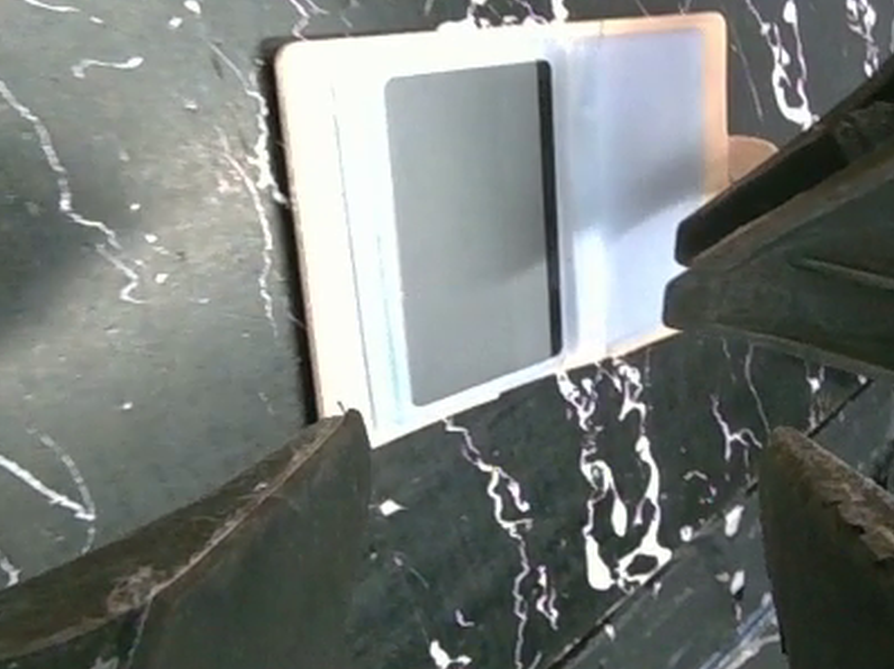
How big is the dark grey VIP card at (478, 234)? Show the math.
Physical size: about 8.5 cm
Endpoints: (465, 70), (490, 381)
Apparent size = sqrt((490 - 465)^2 + (381 - 70)^2) = 312 px
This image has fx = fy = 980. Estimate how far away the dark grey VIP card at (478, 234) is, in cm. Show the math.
Depth = focal length * physical size / apparent size = 980 * 8.5 / 312 = 26.7 cm
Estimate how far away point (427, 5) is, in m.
0.246
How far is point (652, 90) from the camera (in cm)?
29.9
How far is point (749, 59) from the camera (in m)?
0.336
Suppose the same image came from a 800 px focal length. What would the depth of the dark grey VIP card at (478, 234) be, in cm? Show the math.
Depth = focal length * physical size / apparent size = 800 * 8.5 / 312 = 21.8 cm
